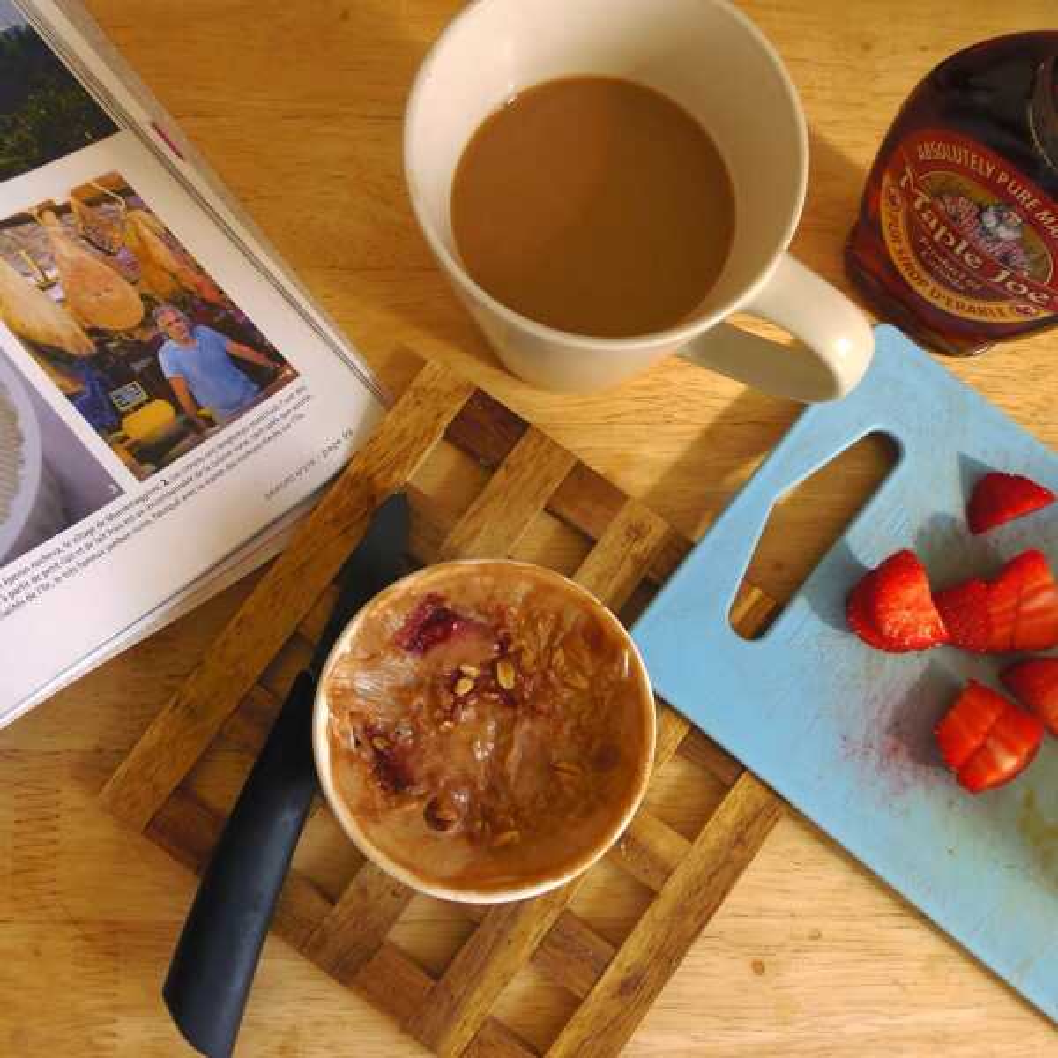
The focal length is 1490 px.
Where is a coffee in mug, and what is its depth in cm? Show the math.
Pixel: (593, 208)
Edges: (455, 173), (730, 244)
Size in pixels = sqrt((730 - 455)**2 + (244 - 173)**2) = 284 px
True size ~ 7.5 cm
Depth = focal length * true size / size in pixels = 1490 * 7.5 / 284 = 39.3 cm
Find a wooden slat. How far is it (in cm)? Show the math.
Pixel: (284, 598)
Edges: (119, 813), (450, 372)
Size in pixels = sqrt((450 - 119)**2 + (813 - 372)**2) = 551 px
True size ~ 15.8 cm
Depth = focal length * true size / size in pixels = 1490 * 15.8 / 551 = 42.7 cm
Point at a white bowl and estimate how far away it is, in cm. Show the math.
Pixel: (432, 884)
Edges: (312, 736), (648, 782)
Size in pixels = sqrt((648 - 312)**2 + (782 - 736)**2) = 339 px
True size ~ 8.6 cm
Depth = focal length * true size / size in pixels = 1490 * 8.6 / 339 = 37.8 cm
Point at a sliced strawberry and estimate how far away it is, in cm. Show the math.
Pixel: (988, 739)
Edges: (953, 706), (1021, 771)
Size in pixels = sqrt((1021 - 953)**2 + (771 - 706)**2) = 94 px
True size ~ 2.8 cm
Depth = focal length * true size / size in pixels = 1490 * 2.8 / 94 = 44.4 cm
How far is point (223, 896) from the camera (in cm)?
39.9
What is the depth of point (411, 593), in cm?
39.4
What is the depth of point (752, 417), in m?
0.452
